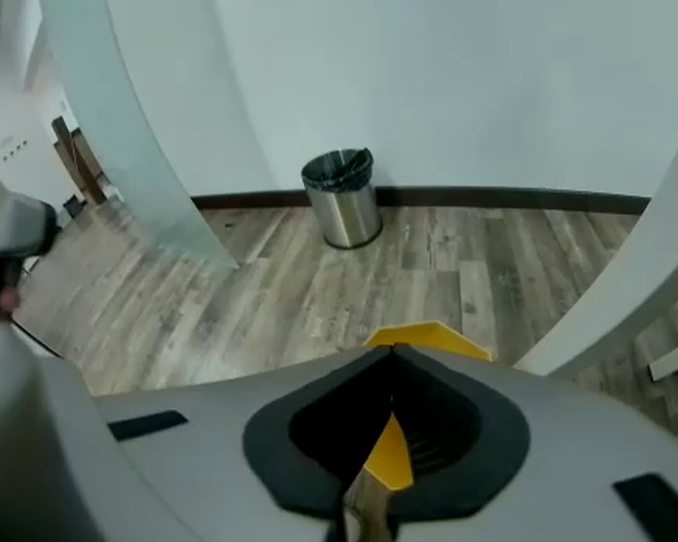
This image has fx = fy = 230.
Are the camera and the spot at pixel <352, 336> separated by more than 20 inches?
yes

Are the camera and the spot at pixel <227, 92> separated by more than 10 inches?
yes

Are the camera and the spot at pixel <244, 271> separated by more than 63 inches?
no

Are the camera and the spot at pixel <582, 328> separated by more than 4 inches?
yes

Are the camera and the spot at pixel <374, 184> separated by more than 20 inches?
yes

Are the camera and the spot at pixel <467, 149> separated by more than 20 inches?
yes

